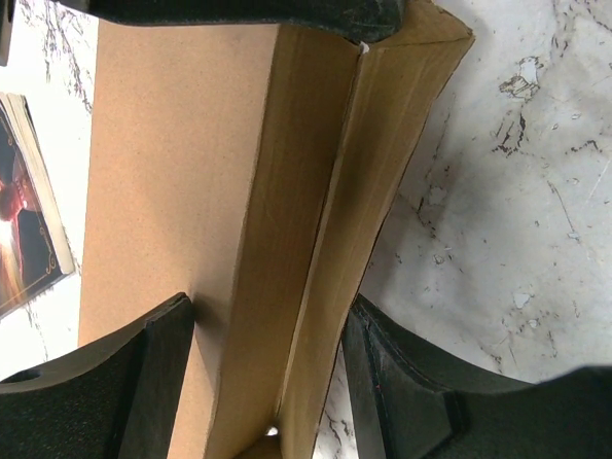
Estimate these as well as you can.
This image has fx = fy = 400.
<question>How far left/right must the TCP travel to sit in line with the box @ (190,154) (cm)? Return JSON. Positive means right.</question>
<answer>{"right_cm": -2.4}</answer>
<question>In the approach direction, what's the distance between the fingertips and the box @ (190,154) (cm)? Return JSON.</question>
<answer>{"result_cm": 2.8}</answer>
